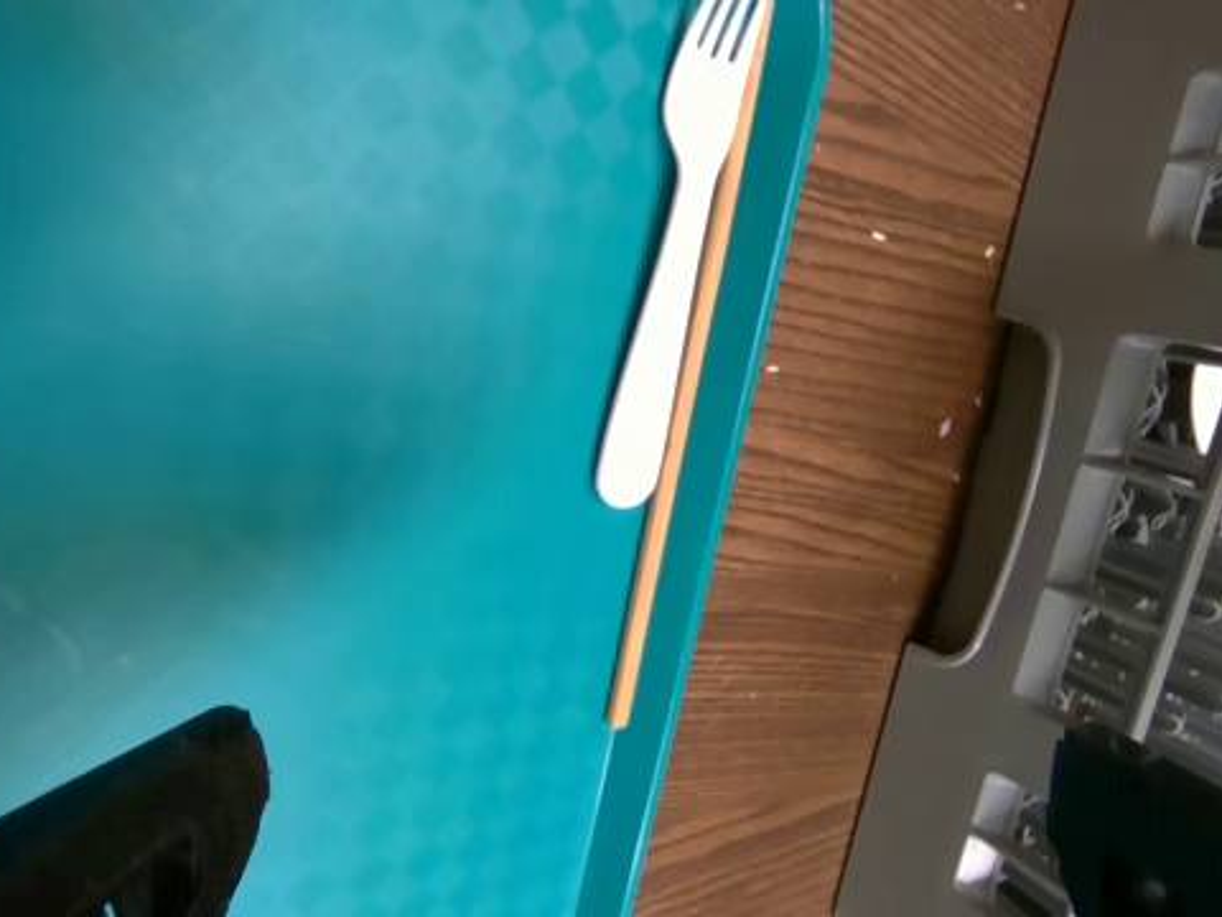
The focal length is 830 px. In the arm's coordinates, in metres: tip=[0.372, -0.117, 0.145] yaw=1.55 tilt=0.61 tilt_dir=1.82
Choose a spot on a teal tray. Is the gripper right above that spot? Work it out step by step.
Teal tray: at (253, 230)
Where the gripper would land: (336, 444)
Gap right in the picture ~ -0.013 m
Gap up in the picture ~ 0.054 m
Picture right, in the arm's axes = (cos(yaw), sin(yaw)) = (cos(1.55), sin(1.55)) = (0.021, 1.000)
Picture up, in the arm's axes = (-sin(yaw), cos(yaw)) = (-1.000, 0.021)
Move = gap right * picture right + gap up * picture up = -0.013 * (0.021, 1.000) + 0.054 * (-1.000, 0.021) = (-0.054, -0.012) m
Target = tip + move = (0.372, -0.117) + (-0.054, -0.012) = (0.318, -0.129) m
Length of the move = sqrt((-0.054)**2 + (-0.012)**2) = 0.055 m
Lined up (within 0.02 m)? 0.055 >= 0.02, so no
